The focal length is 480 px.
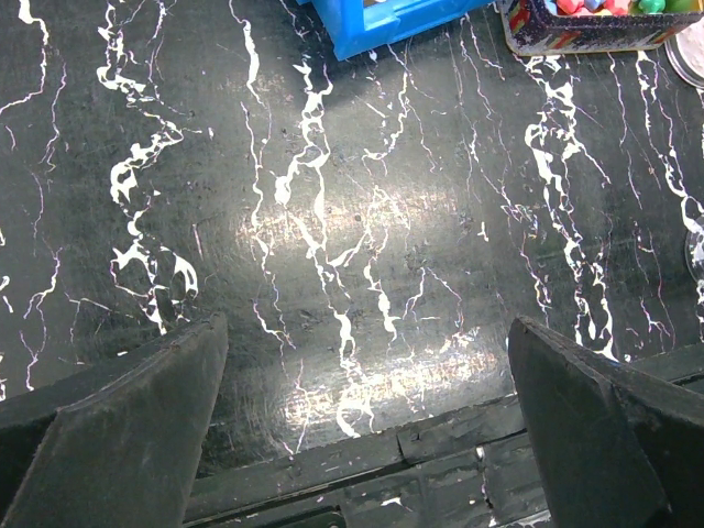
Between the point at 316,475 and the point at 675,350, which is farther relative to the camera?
the point at 675,350

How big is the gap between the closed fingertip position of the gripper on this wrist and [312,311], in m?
0.20

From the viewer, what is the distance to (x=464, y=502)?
354mm

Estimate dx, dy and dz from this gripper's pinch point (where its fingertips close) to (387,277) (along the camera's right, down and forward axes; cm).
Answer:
(2.3, -0.9, 20.8)

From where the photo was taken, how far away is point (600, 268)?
0.40 metres

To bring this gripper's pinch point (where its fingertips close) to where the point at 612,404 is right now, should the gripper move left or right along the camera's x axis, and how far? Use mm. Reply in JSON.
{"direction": "right", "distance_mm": 43}

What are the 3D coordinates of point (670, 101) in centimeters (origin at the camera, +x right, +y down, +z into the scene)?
(30.1, -15.4, 43.3)

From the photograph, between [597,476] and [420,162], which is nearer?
[597,476]

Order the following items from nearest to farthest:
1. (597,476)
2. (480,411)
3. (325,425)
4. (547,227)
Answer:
(597,476), (325,425), (480,411), (547,227)

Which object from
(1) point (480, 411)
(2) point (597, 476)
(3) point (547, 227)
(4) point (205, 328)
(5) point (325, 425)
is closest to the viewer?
(2) point (597, 476)

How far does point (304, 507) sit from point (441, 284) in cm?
18.9

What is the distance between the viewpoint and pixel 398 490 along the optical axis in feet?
1.14

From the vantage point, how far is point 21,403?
0.270ft

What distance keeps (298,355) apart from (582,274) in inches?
9.69

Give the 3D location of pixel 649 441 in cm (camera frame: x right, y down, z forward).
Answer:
(4.7, 2.8, 7.2)

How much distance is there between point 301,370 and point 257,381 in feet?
0.10

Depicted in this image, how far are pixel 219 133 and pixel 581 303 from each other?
317mm

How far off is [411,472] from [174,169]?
27.7 cm

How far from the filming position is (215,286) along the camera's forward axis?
33.0cm

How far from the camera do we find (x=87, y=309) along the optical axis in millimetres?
312

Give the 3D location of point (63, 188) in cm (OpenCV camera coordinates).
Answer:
(-18.8, -4.9, 31.6)

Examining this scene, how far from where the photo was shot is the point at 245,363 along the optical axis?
329 millimetres

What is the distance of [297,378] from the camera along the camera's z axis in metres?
0.34

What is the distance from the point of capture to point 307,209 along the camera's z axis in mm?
349

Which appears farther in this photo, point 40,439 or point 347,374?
point 347,374

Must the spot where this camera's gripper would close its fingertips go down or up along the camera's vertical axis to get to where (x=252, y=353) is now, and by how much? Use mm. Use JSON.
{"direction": "down", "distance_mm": 43}

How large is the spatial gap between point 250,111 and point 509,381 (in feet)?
0.93
